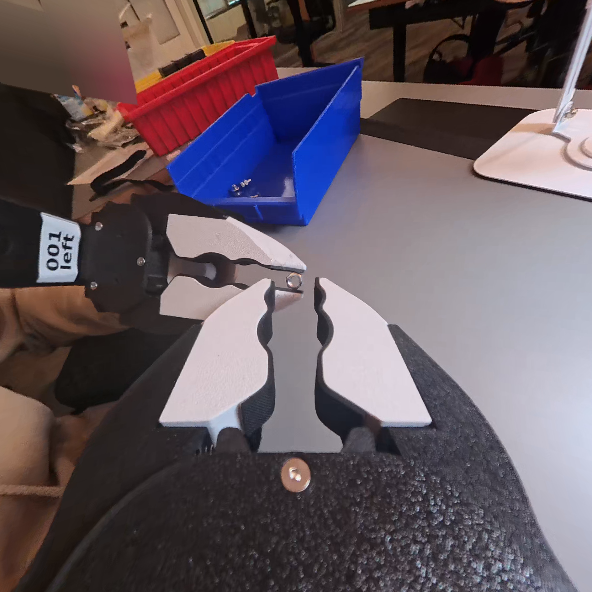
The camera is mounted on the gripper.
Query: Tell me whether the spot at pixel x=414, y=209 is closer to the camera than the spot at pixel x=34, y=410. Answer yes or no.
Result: No.
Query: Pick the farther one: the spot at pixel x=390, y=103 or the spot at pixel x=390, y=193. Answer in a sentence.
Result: It's the spot at pixel x=390, y=103.
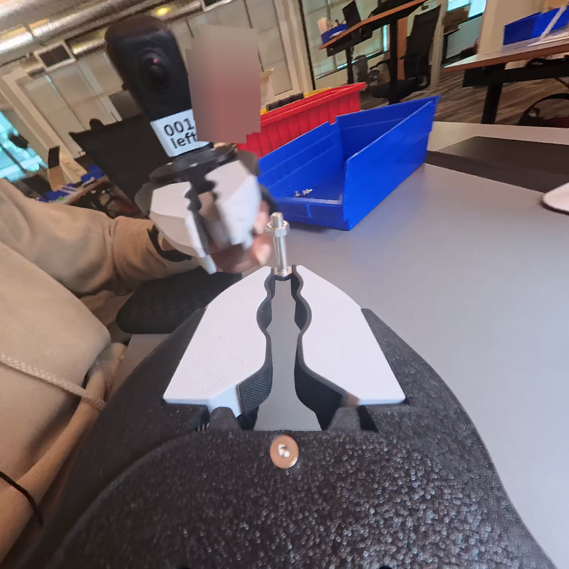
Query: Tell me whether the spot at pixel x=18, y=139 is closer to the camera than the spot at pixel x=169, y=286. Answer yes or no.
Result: No.
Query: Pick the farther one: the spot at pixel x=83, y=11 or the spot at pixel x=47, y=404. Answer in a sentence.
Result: It's the spot at pixel x=83, y=11.
